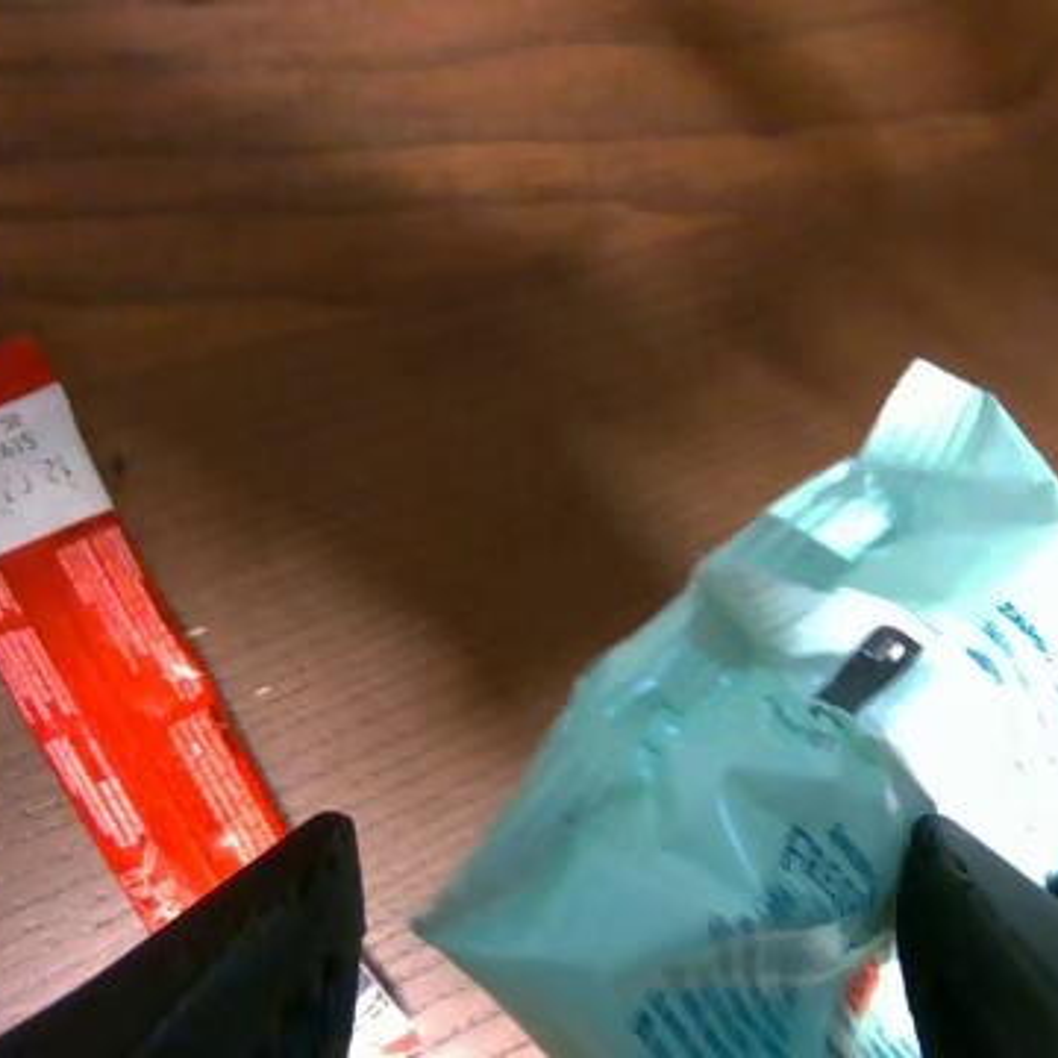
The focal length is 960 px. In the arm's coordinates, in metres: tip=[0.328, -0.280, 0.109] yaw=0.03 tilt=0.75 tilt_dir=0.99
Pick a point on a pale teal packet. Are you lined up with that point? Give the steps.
Pale teal packet: pixel (662, 912)
Spot straight below the gripper: (611, 868)
Offset right in the image: about 0.000 m
Offset up in the image: about -0.003 m
Image right, in the arm's axes = (cos(yaw), sin(yaw)) = (cos(0.03), sin(0.03)) = (1.000, 0.030)
Image up, in the arm's axes = (-sin(yaw), cos(yaw)) = (-0.030, 1.000)
Move = offset right * image right + offset up * image up = 0.000 * (1.000, 0.030) + (-0.003) * (-0.030, 1.000) = (0.000, -0.003) m
Target = tip + move = (0.328, -0.280) + (0.000, -0.003) = (0.328, -0.283) m
Distance to move = sqrt(0.000^2 + (-0.003)^2) = 0.003 m
Lined up (within 0.02 m)? 0.003 < 0.02, so yes
